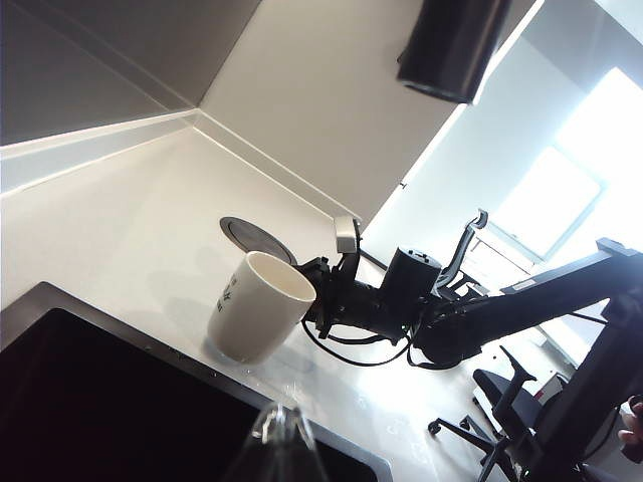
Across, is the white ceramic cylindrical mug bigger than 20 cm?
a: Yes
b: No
b
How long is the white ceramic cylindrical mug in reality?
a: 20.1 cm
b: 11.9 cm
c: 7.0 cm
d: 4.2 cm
b
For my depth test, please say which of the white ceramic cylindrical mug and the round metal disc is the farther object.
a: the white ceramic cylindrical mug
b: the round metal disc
b
